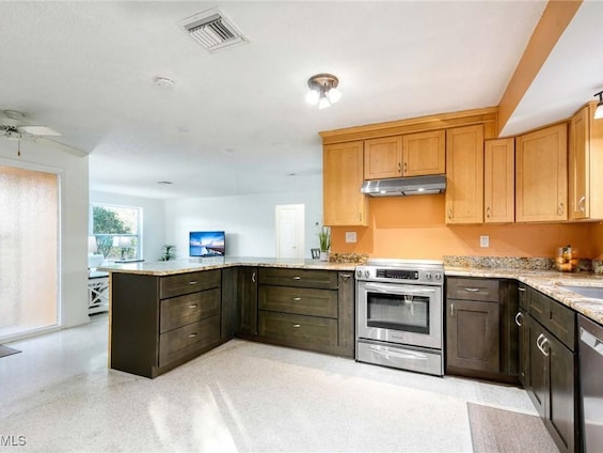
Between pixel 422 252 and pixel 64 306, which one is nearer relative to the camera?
pixel 422 252

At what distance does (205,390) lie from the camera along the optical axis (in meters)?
2.55

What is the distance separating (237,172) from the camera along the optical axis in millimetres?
5848

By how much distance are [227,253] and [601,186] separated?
7.74 meters

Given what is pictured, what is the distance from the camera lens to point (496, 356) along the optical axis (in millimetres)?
2714

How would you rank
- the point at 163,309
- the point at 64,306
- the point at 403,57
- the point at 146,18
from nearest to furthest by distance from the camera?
the point at 146,18 < the point at 403,57 < the point at 163,309 < the point at 64,306

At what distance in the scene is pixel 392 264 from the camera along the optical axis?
139 inches

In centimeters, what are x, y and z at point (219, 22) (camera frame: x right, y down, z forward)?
(-45, -111, 180)

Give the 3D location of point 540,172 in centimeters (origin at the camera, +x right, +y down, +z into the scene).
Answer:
(202, -46, 285)

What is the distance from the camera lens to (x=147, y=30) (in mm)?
1859

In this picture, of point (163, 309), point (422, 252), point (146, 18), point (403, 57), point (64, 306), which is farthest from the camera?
point (64, 306)

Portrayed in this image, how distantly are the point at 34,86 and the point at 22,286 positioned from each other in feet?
8.69

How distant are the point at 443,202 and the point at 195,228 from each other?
7167mm

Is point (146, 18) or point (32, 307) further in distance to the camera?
point (32, 307)

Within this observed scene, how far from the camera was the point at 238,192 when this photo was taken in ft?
27.1

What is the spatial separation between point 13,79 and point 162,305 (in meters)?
2.04

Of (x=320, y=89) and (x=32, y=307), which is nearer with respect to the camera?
(x=320, y=89)

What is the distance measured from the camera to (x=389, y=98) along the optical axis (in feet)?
9.25

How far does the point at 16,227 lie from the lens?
3.88 m

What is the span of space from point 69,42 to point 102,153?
9.35 ft

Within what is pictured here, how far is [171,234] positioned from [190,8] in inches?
337

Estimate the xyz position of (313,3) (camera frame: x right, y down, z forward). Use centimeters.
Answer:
(6, -111, 166)

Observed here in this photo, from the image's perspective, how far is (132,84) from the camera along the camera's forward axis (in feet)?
8.34
